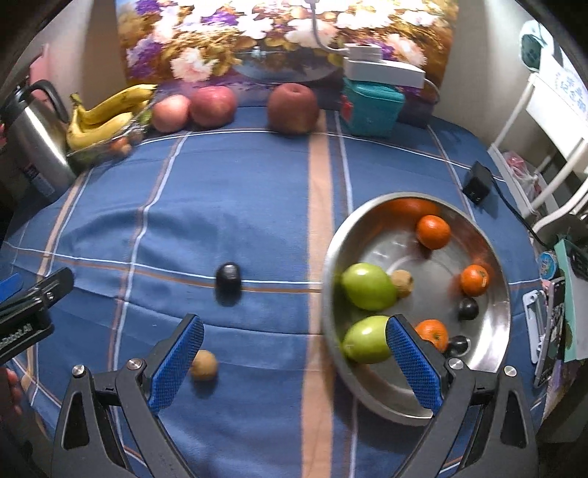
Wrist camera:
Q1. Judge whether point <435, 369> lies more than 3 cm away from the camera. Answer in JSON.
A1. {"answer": true}

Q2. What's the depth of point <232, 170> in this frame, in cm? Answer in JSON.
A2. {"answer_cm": 25.8}

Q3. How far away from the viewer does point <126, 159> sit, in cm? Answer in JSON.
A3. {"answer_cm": 27.8}

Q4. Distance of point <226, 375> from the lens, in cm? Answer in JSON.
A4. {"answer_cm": 16.8}

